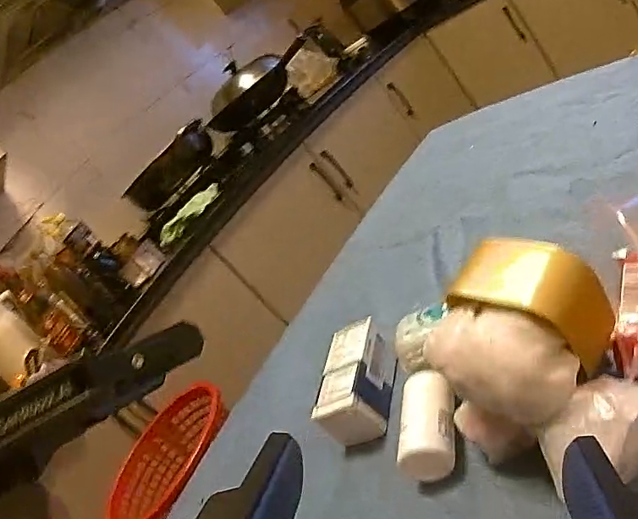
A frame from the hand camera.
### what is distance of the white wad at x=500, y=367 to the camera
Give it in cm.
18.8

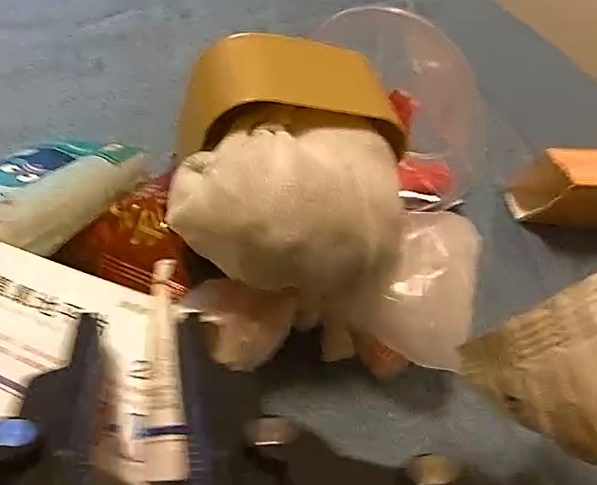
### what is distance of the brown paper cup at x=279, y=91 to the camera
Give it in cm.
13.6

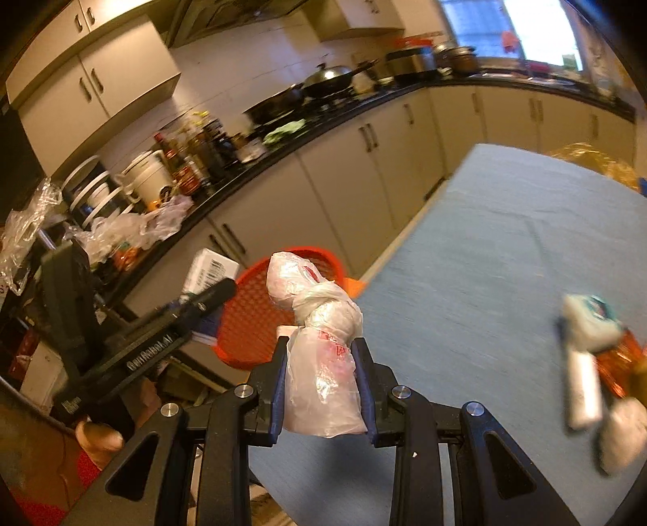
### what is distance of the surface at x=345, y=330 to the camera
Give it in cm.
11.4

